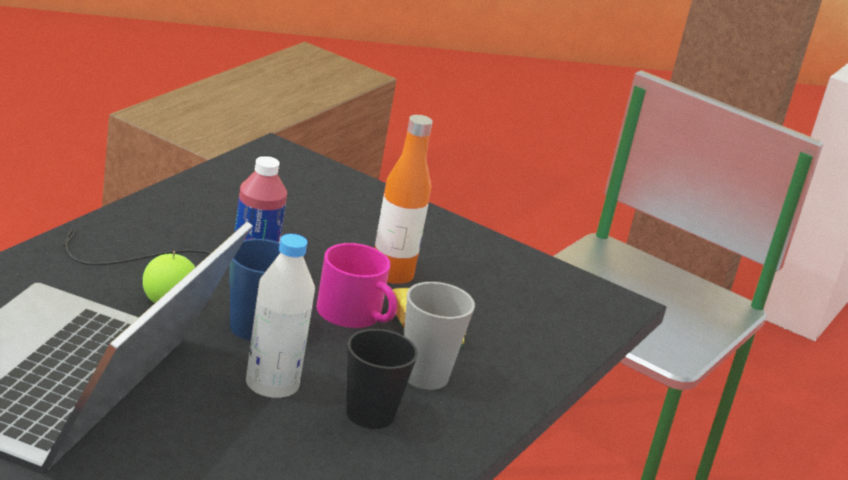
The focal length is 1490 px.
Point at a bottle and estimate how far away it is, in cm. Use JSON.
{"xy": [281, 322], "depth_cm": 168.2}
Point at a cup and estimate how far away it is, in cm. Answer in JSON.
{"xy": [375, 382], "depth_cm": 166.8}
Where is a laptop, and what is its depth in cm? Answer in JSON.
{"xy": [70, 349], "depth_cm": 172.2}
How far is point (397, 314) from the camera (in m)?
1.922
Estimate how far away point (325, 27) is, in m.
5.333
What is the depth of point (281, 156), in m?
2.295
